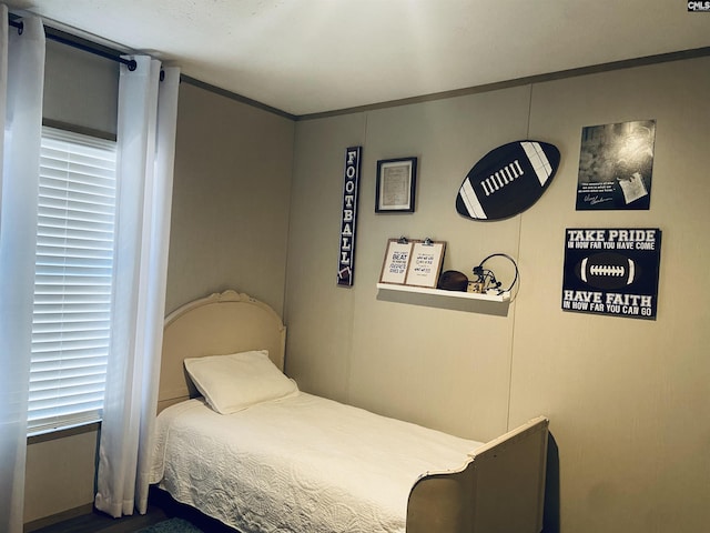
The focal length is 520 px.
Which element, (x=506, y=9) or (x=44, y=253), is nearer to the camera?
(x=506, y=9)

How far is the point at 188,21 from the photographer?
2324mm

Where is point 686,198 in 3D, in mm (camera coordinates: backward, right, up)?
(-2328, 1472, 303)

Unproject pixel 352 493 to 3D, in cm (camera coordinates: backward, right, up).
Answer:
(-214, -1, -93)

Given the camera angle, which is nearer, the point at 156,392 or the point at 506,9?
the point at 506,9

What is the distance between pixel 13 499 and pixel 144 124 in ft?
6.09

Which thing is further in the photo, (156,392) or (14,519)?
(156,392)

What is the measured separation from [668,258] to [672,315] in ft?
0.85

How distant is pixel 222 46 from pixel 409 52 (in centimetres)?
92

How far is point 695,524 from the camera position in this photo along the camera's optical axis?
226cm

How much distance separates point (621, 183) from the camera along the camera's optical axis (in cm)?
247

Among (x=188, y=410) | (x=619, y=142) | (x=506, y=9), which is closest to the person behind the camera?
(x=506, y=9)

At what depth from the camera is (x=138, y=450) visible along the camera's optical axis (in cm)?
279

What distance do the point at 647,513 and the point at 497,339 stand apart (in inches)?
40.2

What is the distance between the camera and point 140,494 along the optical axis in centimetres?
280

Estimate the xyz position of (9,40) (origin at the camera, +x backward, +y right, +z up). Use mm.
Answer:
(-2326, -1535, 1003)

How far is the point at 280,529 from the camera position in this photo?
232 cm

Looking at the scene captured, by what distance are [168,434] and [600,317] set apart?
2.32 metres

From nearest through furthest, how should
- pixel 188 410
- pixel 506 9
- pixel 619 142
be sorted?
pixel 506 9, pixel 619 142, pixel 188 410

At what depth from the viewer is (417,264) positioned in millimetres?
3121

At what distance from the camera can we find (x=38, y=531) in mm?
2584

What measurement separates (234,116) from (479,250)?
1773 mm

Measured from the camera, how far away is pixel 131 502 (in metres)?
2.76
